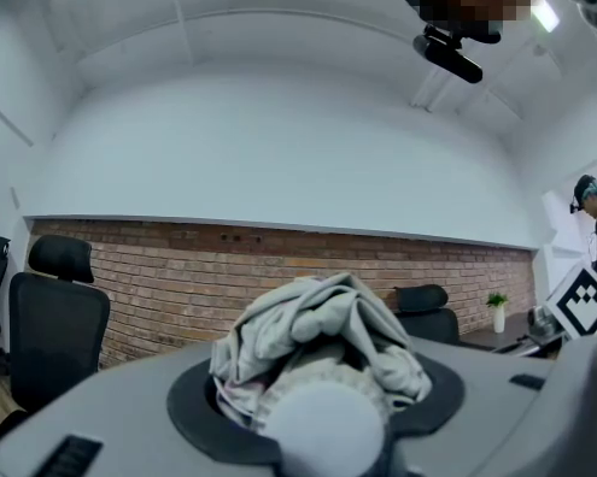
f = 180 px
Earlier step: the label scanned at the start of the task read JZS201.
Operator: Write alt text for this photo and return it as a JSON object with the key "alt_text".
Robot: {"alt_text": "Wide-angle view of crumpled pale fabric on a grey surface, with black office chairs and a brick wall behind."}
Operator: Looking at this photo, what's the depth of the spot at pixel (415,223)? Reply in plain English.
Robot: Roughly 0.992 meters.
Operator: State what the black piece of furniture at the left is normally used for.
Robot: Sitting on
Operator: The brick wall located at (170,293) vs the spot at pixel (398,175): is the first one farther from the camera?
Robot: nope
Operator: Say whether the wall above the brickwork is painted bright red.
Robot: No, it's pale.
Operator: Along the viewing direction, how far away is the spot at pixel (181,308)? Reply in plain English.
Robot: It's about 0.879 meters away.
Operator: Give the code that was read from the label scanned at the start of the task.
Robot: JZS201
